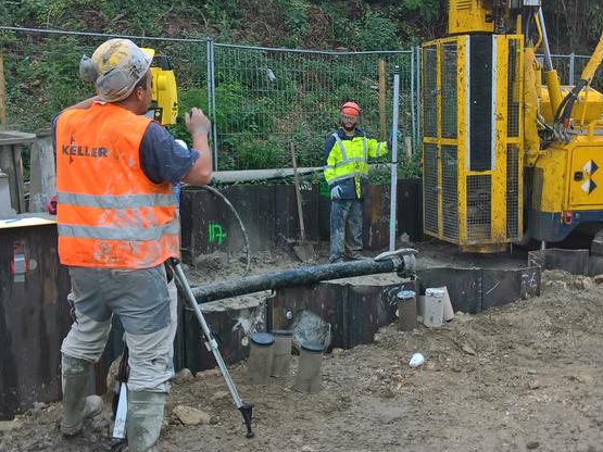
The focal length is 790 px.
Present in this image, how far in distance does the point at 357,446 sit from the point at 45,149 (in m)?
4.56

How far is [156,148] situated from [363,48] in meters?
12.6

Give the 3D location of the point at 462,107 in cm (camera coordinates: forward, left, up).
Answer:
(814, -166, 123)

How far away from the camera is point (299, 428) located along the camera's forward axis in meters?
4.56

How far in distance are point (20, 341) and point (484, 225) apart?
530 centimetres

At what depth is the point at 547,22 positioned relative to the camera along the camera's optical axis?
17030mm

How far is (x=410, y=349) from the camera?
596cm

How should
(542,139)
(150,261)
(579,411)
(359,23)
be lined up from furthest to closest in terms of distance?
(359,23), (542,139), (579,411), (150,261)

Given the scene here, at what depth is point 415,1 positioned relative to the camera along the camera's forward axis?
16539 mm

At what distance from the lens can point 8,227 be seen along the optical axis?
4344 millimetres

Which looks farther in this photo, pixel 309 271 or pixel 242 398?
pixel 309 271

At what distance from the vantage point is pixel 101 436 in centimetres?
429

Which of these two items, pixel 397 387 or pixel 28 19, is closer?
pixel 397 387

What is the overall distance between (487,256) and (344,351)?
3830 millimetres

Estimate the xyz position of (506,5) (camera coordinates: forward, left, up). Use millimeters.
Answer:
(8215, -2139, 2292)

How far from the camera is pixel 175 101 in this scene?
534 cm

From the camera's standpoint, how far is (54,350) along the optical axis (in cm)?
458

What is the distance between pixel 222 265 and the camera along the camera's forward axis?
344 inches

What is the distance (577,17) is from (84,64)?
48.5 feet

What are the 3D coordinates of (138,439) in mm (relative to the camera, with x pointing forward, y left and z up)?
(3748, 768, -1007)

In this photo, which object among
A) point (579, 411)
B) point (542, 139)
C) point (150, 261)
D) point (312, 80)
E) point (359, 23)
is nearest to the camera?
point (150, 261)

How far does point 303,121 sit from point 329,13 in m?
5.73

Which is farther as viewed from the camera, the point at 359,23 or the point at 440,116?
the point at 359,23
